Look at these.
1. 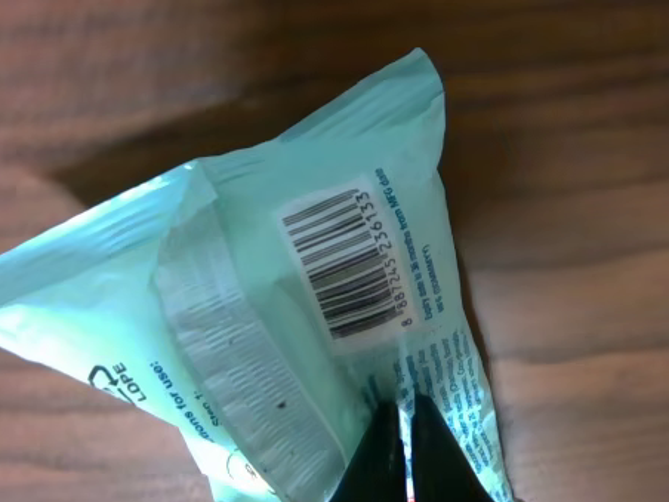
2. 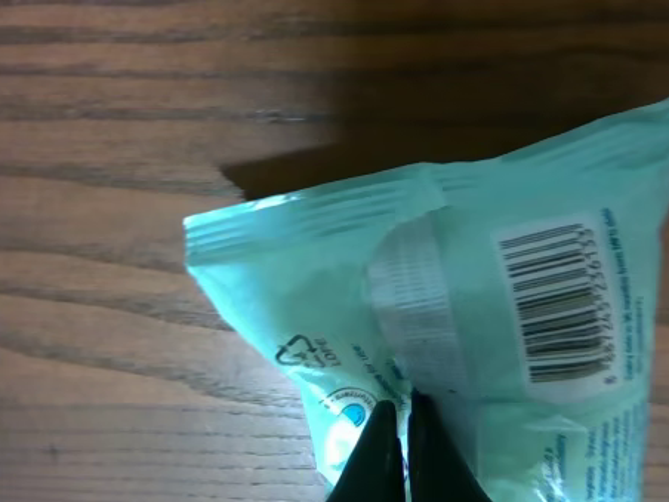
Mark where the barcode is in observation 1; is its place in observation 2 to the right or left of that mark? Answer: Right
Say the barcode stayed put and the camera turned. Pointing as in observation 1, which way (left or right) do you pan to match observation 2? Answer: Left
